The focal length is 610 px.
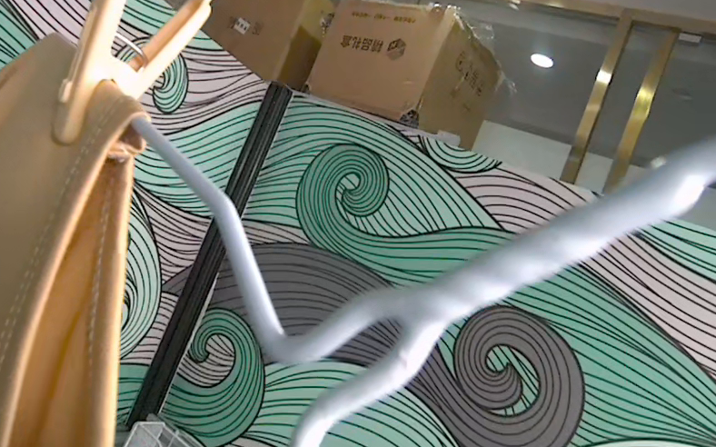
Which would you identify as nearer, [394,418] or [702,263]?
[702,263]

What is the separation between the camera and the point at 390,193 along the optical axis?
0.860m

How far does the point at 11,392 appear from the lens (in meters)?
0.124

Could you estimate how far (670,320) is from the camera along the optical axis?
2.324 feet

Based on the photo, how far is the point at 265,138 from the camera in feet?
3.095

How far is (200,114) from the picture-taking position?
842mm

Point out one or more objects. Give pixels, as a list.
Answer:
- white hanger [484,291]

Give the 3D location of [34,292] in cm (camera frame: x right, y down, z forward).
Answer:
(-7.2, 1.4, 13.2)

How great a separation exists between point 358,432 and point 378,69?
5.068 ft

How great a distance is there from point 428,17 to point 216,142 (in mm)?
1419

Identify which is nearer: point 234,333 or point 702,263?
point 702,263

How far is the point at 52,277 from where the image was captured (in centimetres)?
13.4

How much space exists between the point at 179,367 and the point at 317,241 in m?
0.287

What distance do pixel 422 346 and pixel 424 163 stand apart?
764 millimetres

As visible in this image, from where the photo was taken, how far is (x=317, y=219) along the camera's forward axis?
89.8cm

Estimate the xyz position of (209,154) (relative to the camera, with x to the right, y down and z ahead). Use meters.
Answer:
(-0.222, -0.096, 0.881)

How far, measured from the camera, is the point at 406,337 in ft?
0.325

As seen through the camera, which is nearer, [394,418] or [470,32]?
[394,418]
